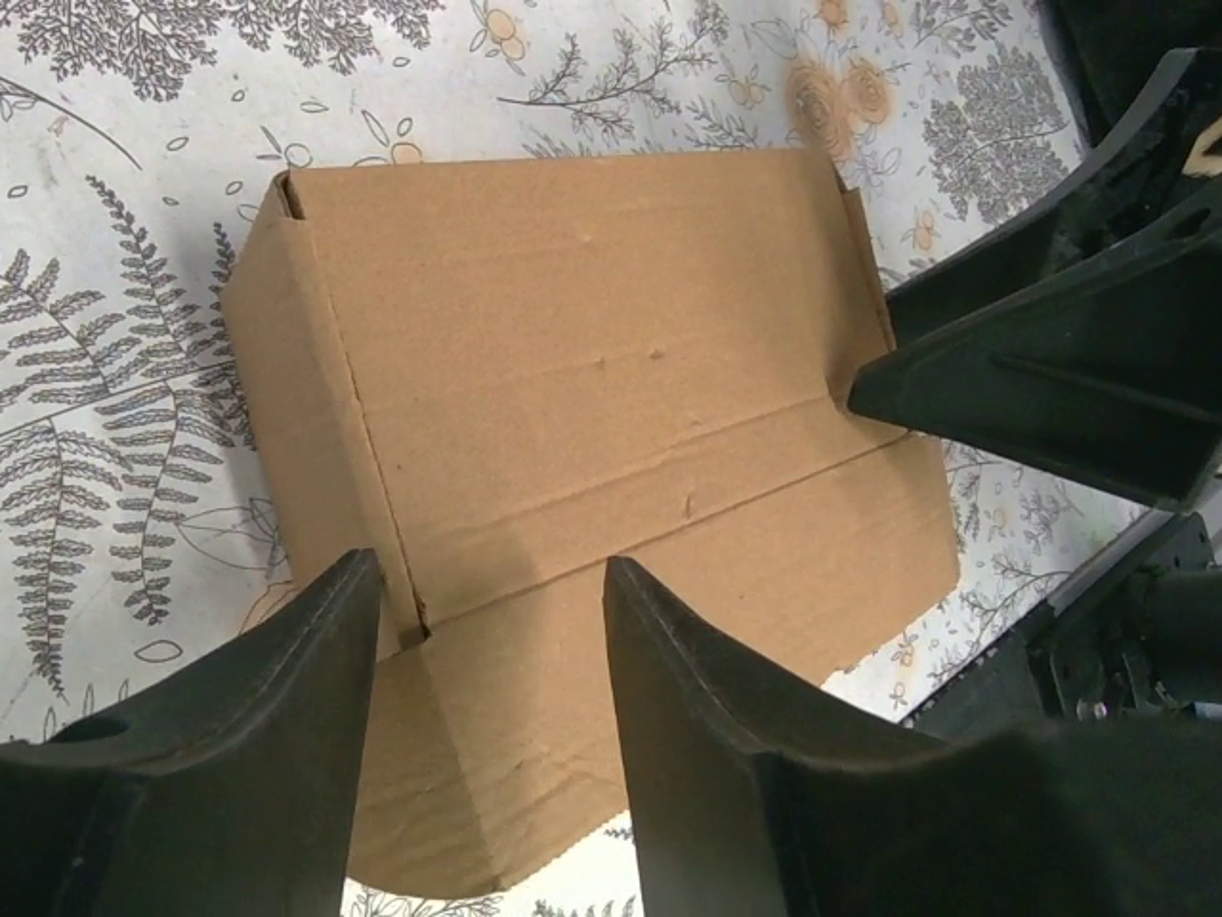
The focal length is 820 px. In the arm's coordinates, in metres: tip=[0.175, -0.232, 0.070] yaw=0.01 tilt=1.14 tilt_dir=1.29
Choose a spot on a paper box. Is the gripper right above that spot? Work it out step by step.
Paper box: at (592, 363)
Going straight down, the gripper lands at: (468, 573)
Offset right in the picture ≈ 0.031 m
Offset up in the picture ≈ 0.048 m
Picture right, in the arm's axes = (cos(yaw), sin(yaw)) = (cos(0.01), sin(0.01)) = (1.000, 0.010)
Picture up, in the arm's axes = (-sin(yaw), cos(yaw)) = (-0.010, 1.000)
Move = offset right × picture right + offset up × picture up = 0.031 × (1.000, 0.010) + 0.048 × (-0.010, 1.000) = (0.031, 0.048) m
Target = tip + move = (0.175, -0.232) + (0.031, 0.048) = (0.206, -0.184) m
Length of the move = √(0.031² + 0.048²) = 0.057 m
Lined up (within 0.02 m)? 0.057 ≥ 0.02, so no
